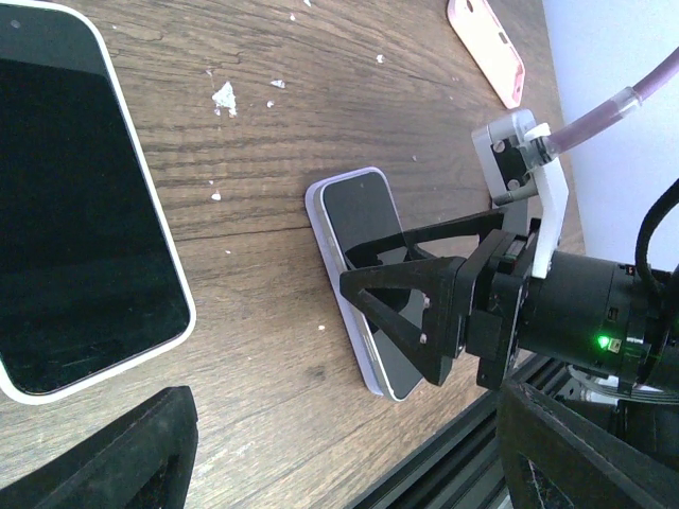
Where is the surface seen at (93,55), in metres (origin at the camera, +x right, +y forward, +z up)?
(-0.108, 0.177, 0.087)

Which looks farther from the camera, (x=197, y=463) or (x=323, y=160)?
(x=323, y=160)

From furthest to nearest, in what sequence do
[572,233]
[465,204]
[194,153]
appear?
[572,233] → [465,204] → [194,153]

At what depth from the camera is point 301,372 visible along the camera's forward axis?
0.815ft

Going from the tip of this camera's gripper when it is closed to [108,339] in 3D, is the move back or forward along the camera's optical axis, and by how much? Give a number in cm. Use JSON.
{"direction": "forward", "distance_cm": 7.4}

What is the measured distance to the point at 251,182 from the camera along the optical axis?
23.9 cm

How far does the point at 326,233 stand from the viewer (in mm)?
259

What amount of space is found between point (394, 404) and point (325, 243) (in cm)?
13.2

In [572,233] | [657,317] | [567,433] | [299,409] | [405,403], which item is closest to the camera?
[567,433]

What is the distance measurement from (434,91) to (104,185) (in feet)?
1.031

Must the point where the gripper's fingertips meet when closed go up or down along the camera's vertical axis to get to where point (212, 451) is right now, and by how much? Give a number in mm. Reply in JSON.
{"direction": "down", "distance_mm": 61}

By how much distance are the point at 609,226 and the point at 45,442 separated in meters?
0.768

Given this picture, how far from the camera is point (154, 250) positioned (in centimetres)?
18.5

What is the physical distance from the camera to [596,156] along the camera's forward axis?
2.224 feet

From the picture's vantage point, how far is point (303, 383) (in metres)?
0.248

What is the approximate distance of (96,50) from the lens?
0.584 feet

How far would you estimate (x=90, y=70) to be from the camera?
0.576 ft

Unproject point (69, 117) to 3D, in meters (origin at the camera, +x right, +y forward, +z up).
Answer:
(-0.112, 0.168, 0.058)

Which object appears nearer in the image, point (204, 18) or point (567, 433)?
point (567, 433)

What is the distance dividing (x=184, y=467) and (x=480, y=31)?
0.524 m

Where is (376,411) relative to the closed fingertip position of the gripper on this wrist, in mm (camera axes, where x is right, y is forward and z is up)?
(22, 194, -72)

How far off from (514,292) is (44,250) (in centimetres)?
19.2

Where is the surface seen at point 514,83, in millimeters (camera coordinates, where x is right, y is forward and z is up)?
(214, 517, 220)

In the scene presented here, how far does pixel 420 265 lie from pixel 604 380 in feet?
0.392

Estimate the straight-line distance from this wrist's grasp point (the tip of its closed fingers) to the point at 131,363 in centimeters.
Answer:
11.8

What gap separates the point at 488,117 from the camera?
0.469m

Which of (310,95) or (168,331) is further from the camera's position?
(310,95)
